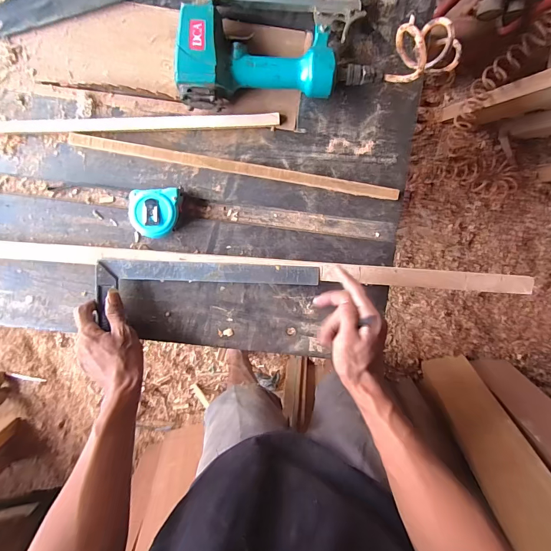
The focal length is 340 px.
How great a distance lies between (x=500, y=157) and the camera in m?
1.146

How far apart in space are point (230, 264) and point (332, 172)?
194mm

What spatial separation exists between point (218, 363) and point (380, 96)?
1044mm

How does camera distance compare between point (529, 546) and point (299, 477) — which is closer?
point (299, 477)

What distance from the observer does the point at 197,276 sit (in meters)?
0.488

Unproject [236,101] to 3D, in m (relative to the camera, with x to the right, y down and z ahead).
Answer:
(-0.052, -0.238, 0.462)

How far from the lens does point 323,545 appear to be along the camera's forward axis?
0.317 metres

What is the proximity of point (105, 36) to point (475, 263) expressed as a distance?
1.217m

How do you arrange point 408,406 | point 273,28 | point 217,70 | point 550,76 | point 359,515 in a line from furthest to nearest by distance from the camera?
point 408,406 > point 550,76 > point 273,28 > point 217,70 > point 359,515

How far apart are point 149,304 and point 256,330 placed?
160 millimetres

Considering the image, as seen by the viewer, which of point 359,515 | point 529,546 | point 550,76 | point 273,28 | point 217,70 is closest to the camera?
point 359,515

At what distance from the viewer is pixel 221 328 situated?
0.521m

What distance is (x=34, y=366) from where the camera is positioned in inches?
52.26

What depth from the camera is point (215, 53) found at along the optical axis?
0.403m

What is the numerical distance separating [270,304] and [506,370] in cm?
101.3

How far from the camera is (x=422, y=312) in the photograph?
1202 millimetres

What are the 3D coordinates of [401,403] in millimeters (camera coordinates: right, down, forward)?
(413, 417, 1129)

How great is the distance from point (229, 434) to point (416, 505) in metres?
0.366

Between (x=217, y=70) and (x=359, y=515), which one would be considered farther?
(x=217, y=70)

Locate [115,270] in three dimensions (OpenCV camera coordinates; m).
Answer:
(-0.218, -0.007, 0.484)

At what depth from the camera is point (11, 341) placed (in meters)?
1.326

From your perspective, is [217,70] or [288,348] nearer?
[217,70]

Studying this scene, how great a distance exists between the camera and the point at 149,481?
1.155 meters
